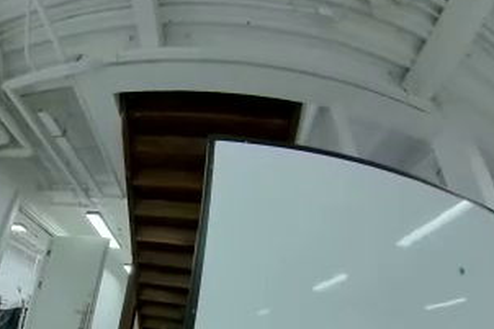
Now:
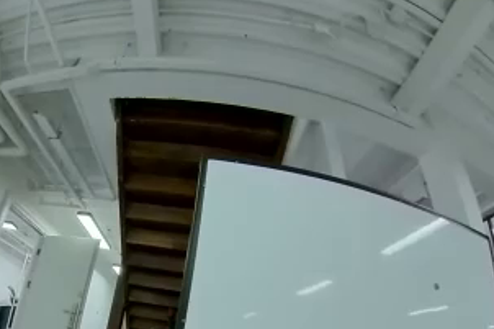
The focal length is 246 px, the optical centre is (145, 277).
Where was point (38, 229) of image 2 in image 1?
[48, 230]
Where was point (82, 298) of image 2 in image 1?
[93, 298]
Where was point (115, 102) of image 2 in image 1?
[119, 96]
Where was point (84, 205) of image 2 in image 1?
[92, 204]
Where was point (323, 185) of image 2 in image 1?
[336, 166]
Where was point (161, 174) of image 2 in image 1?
[168, 168]
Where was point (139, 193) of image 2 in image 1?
[148, 189]
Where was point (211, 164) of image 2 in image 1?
[219, 145]
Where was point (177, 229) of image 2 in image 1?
[186, 225]
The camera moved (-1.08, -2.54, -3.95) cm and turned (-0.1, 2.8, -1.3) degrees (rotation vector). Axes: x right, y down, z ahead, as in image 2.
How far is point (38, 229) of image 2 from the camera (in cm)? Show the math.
In image 1: (48, 230)
Lens distortion: too large to triangulate
Depth ≈ 319.4 cm
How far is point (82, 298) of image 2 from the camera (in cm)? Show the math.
In image 1: (93, 298)
Lens distortion: small
With the camera's turn undone = (93, 298) rotated by (0.1, -2.8, 1.3) degrees = (80, 296)
Parallax in x = 80 − 82 = -2 px, too small to triangulate
Depth ≈ 296.9 cm
